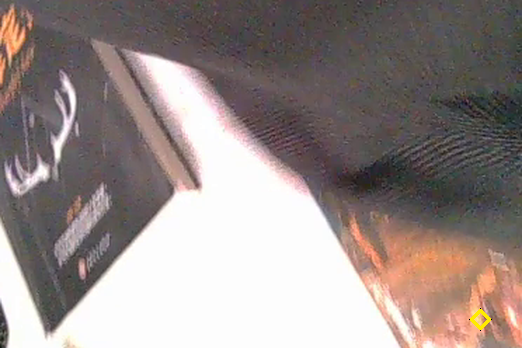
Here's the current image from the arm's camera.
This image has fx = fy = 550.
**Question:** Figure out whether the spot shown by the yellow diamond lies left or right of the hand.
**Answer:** right

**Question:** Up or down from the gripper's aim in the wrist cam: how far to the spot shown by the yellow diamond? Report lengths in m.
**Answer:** down: 0.070

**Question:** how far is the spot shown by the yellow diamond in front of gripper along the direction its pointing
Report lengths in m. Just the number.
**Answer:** 0.061

